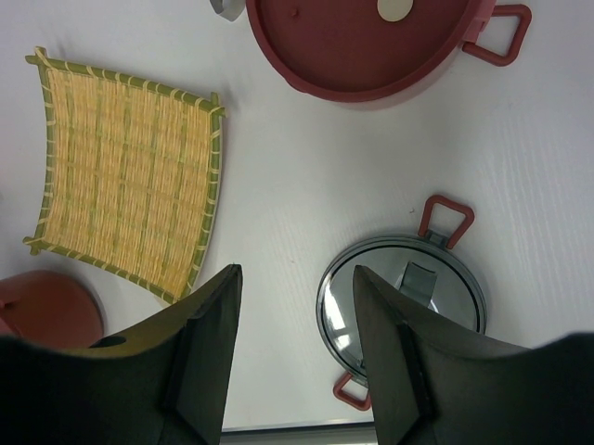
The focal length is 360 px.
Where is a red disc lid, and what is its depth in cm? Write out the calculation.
Pixel: (332, 48)
Endpoints: (263, 50), (452, 50)
Apparent span = 452 - 263 = 189 px
Real span ≈ 11.8 cm
Distance from the camera = focal length × real span / apparent span = 360 × 11.8 / 189 = 22.5 cm
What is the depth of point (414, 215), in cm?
30.1
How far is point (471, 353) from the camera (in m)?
0.062
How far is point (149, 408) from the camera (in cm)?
6.1
